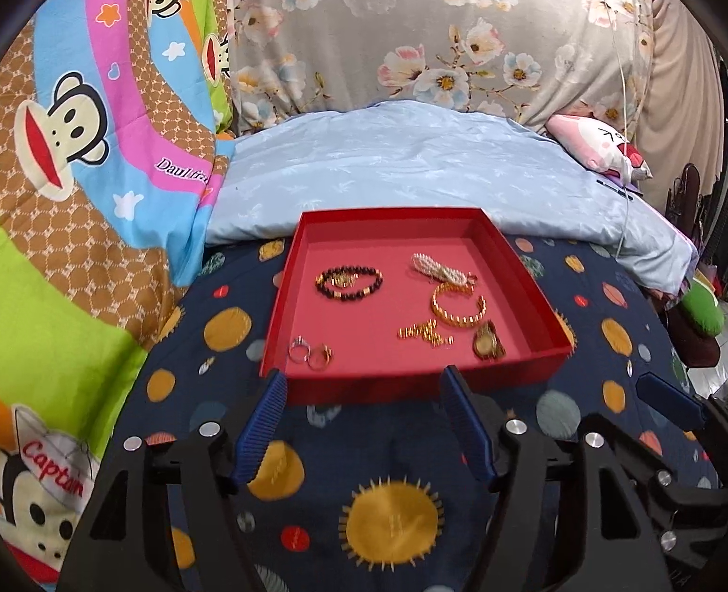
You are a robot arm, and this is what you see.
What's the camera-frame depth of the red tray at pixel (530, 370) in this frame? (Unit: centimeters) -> ~19.6 centimeters
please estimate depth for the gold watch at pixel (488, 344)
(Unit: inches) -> ~9.6 inches
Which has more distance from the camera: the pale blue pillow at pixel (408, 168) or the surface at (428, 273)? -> The pale blue pillow at pixel (408, 168)
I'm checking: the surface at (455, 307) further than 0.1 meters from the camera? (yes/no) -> Yes
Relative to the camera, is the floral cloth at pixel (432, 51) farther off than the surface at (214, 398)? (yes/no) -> Yes
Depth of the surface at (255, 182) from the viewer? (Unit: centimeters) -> ~46.5 centimeters
